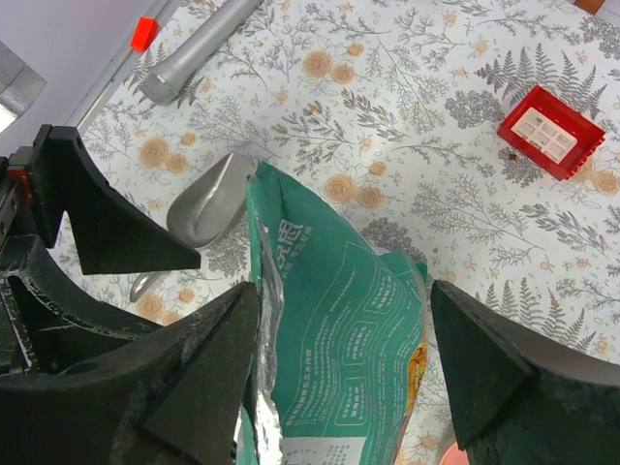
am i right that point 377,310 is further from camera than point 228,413 yes
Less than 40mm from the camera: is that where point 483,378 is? no
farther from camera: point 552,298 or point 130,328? point 552,298
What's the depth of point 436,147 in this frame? 523mm
